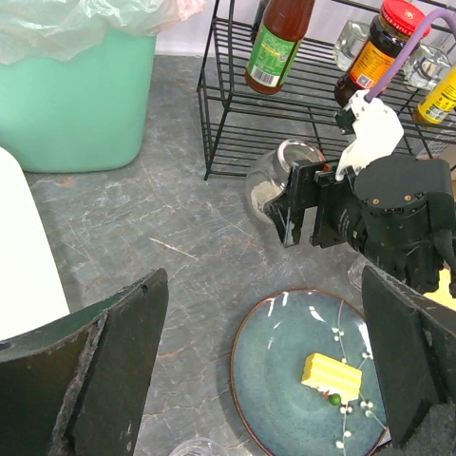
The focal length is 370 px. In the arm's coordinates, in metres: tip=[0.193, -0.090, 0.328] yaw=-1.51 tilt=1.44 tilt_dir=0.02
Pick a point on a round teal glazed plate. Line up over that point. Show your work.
Round teal glazed plate: at (289, 417)
Spot straight below the gripper: (178, 397)
Gap right in the picture: about 0.126 m
Gap up in the picture: about -0.018 m
Picture right, in the arm's axes = (cos(yaw), sin(yaw)) = (cos(-1.51), sin(-1.51)) = (0.061, -0.998)
Picture up, in the arm's axes = (-sin(yaw), cos(yaw)) = (0.998, 0.061)
Move = gap right * picture right + gap up * picture up = 0.126 * (0.061, -0.998) + (-0.018) * (0.998, 0.061) = (-0.010, -0.127) m
New position = tip + move = (0.193, -0.090) + (-0.010, -0.127) = (0.183, -0.217) m
Length of the move = sqrt((-0.010)^2 + (-0.127)^2) = 0.127 m
Lined up to begin with (within 0.02 m)? 0.127 >= 0.02, so no
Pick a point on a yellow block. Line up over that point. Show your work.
Yellow block: at (325, 374)
Spot straight below the gripper: (178, 397)
Gap right in the picture: about 0.163 m
Gap up in the picture: about 0.025 m
Picture right, in the arm's axes = (cos(yaw), sin(yaw)) = (cos(-1.51), sin(-1.51)) = (0.061, -0.998)
Picture up, in the arm's axes = (-sin(yaw), cos(yaw)) = (0.998, 0.061)
Move = gap right * picture right + gap up * picture up = 0.163 * (0.061, -0.998) + 0.025 * (0.998, 0.061) = (0.035, -0.161) m
New position = tip + move = (0.193, -0.090) + (0.035, -0.161) = (0.228, -0.251) m
Length of the move = sqrt(0.035^2 + (-0.161)^2) = 0.165 m
Lined up to begin with (within 0.02 m)? 0.165 >= 0.02, so no
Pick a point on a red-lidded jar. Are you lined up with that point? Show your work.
Red-lidded jar: at (399, 18)
Spot straight below the gripper: (178, 397)
Gap right in the picture: about 0.174 m
Gap up in the picture: about 0.365 m
Picture right, in the arm's axes = (cos(yaw), sin(yaw)) = (cos(-1.51), sin(-1.51)) = (0.061, -0.998)
Picture up, in the arm's axes = (-sin(yaw), cos(yaw)) = (0.998, 0.061)
Move = gap right * picture right + gap up * picture up = 0.174 * (0.061, -0.998) + 0.365 * (0.998, 0.061) = (0.375, -0.151) m
New position = tip + move = (0.193, -0.090) + (0.375, -0.151) = (0.568, -0.241) m
Length of the move = sqrt(0.375^2 + (-0.151)^2) = 0.404 m
Lined up (within 0.02 m)? 0.404 >= 0.02, so no
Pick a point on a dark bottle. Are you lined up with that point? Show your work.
Dark bottle: at (283, 28)
Spot straight below the gripper: (178, 397)
Gap right in the picture: about 0.047 m
Gap up in the picture: about 0.344 m
Picture right, in the arm's axes = (cos(yaw), sin(yaw)) = (cos(-1.51), sin(-1.51)) = (0.061, -0.998)
Picture up, in the arm's axes = (-sin(yaw), cos(yaw)) = (0.998, 0.061)
Move = gap right * picture right + gap up * picture up = 0.047 * (0.061, -0.998) + 0.344 * (0.998, 0.061) = (0.346, -0.026) m
New position = tip + move = (0.193, -0.090) + (0.346, -0.026) = (0.539, -0.116) m
Length of the move = sqrt(0.346^2 + (-0.026)^2) = 0.347 m
Lined up (within 0.02 m)? 0.347 >= 0.02, so no
